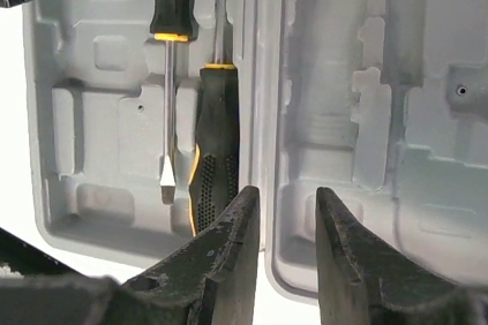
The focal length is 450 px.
Q: left or right for the tool case at <443, 28>
A: Right
Q: left or right for the screwdriver at <212, 184>
A: Left
Q: Along the approach direction, how far must the gripper still advance to reach the screwdriver at <212, 184>? Report lengths in cm.
A: ~2.6cm
